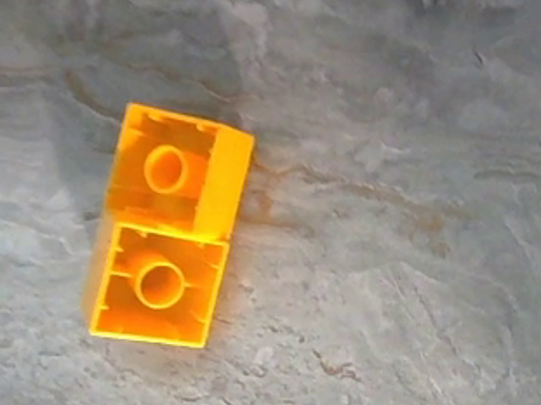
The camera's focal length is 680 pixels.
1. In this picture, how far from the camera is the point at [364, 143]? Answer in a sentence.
The point at [364, 143] is at a depth of 19 centimetres.
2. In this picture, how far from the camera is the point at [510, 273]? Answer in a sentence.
The point at [510, 273] is at a depth of 17 centimetres.
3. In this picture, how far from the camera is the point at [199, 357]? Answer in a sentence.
The point at [199, 357] is at a depth of 21 centimetres.
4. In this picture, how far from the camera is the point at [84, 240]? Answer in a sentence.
The point at [84, 240] is at a depth of 23 centimetres.
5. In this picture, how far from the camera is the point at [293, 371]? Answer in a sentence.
The point at [293, 371] is at a depth of 20 centimetres.
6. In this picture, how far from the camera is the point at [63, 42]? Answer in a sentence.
The point at [63, 42] is at a depth of 24 centimetres.
